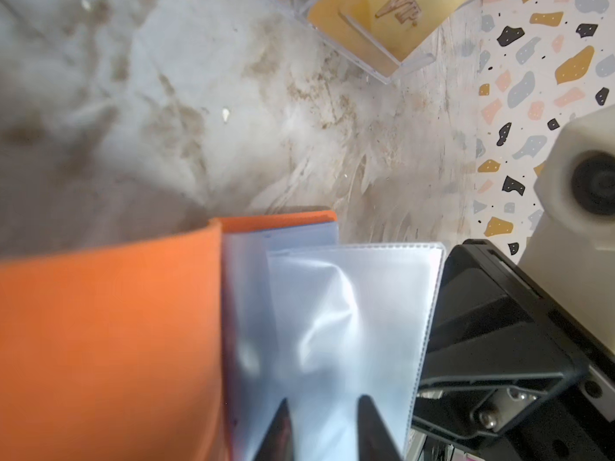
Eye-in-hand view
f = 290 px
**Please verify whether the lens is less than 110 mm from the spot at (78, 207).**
yep

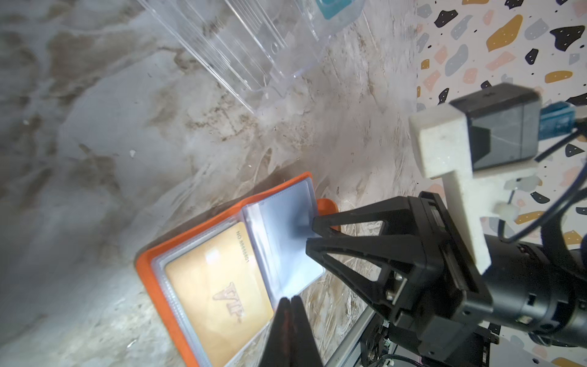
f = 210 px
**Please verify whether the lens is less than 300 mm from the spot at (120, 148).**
yep

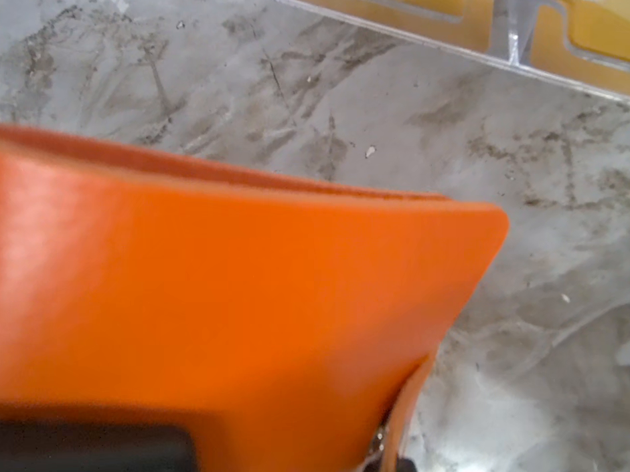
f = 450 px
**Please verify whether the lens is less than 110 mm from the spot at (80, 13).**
nope

